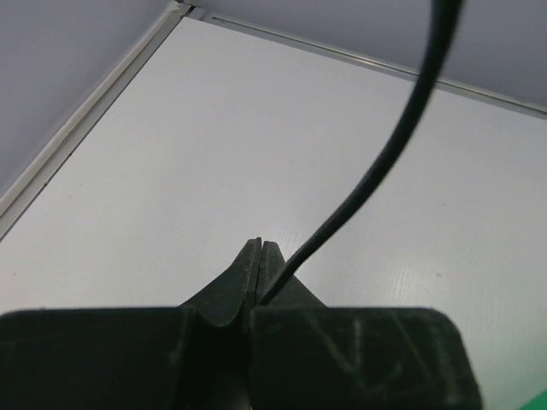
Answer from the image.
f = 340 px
- more distant: the point at [116, 391] or the point at [526, 114]: the point at [526, 114]
- Euclidean the point at [116, 391]–the point at [526, 114]: 637 mm
- depth of the point at [361, 23]: 523 mm
- the point at [51, 262] distance from viewpoint: 354 mm
- camera-to-point at [279, 73] distance: 499 mm
- straight-line distance the point at [289, 57] to the point at [37, 327]: 544 mm
